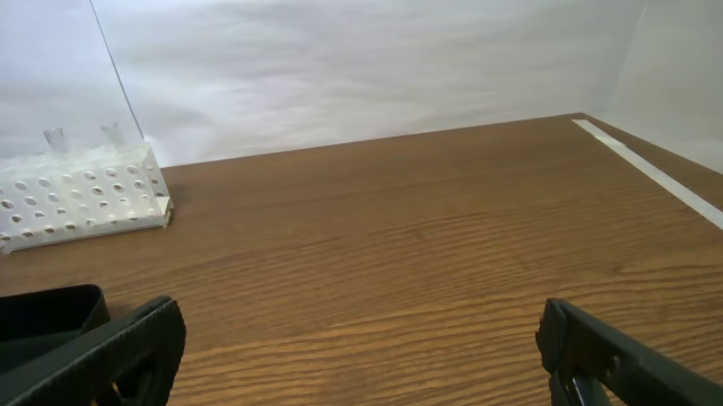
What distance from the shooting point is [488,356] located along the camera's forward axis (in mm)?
273

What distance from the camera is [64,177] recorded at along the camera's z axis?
0.398 m

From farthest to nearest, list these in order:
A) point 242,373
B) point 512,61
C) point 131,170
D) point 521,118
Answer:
point 521,118, point 512,61, point 131,170, point 242,373

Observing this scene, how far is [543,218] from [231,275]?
34.6cm

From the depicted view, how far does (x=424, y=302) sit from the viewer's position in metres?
0.320

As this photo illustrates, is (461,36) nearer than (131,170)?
No

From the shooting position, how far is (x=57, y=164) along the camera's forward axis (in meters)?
0.408

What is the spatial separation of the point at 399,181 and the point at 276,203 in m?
0.168

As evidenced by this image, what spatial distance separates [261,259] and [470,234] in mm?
224

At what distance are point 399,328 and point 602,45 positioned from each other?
25.04 inches

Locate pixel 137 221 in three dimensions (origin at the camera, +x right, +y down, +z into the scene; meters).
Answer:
(-0.267, 0.018, 0.436)

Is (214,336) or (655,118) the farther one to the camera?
(655,118)

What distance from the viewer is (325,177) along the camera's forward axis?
0.532m

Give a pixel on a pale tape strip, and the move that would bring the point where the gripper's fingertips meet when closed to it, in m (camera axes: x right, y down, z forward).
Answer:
(654, 169), offset (0.399, -0.079, 0.401)

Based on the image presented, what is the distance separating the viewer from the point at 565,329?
0.081 meters

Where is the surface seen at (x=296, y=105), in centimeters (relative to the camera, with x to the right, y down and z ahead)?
(-10.4, -16.1, 58.7)

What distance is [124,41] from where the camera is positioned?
19.41 inches

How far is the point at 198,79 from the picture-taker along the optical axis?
0.537 m
